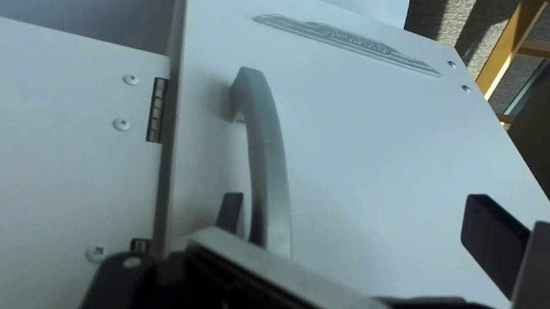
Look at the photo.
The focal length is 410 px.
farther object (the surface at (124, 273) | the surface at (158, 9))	The surface at (158, 9).
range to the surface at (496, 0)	1.268 meters.
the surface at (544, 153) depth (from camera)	1.025 meters.
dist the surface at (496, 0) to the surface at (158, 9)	1.286 meters.
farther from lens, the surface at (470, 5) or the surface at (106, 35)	The surface at (470, 5).
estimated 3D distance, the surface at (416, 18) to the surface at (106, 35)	1.180 meters.
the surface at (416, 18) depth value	1.296 meters.
